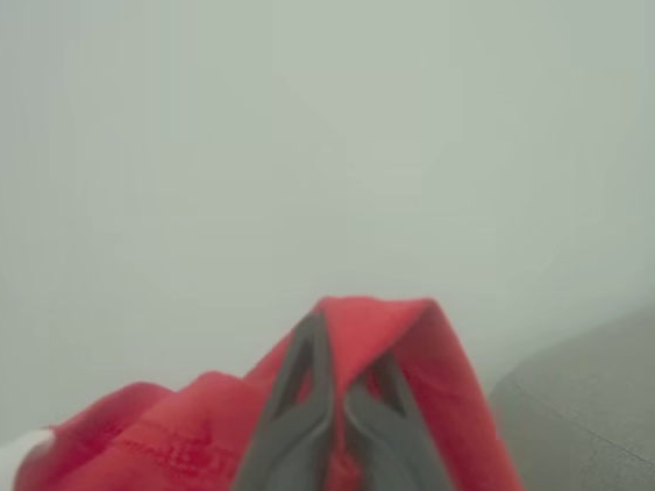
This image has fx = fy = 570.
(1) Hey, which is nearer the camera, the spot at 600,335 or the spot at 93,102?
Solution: The spot at 93,102
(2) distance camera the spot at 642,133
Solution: 77.9 cm
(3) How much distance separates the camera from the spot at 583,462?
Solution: 48.2 cm
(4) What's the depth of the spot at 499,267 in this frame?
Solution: 73.3 cm
